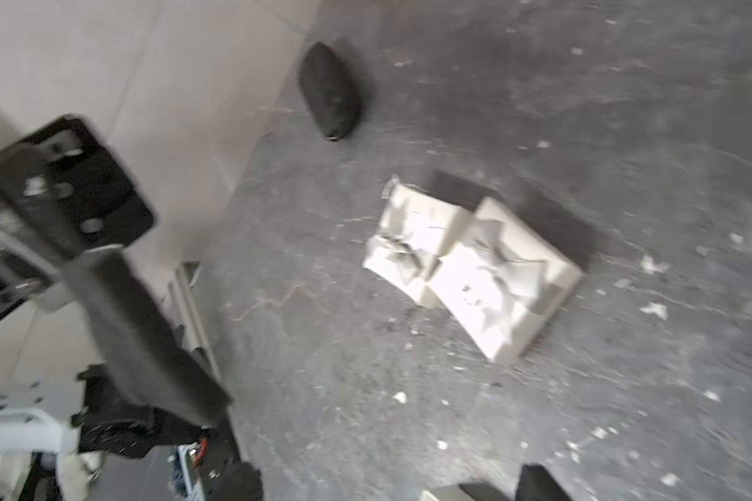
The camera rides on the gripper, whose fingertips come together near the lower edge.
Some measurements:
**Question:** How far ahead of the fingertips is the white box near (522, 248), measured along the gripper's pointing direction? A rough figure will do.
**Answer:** 18 cm.

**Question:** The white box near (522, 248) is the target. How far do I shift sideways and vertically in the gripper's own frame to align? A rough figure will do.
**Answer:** The gripper should go 7 cm to the right and 4 cm down.

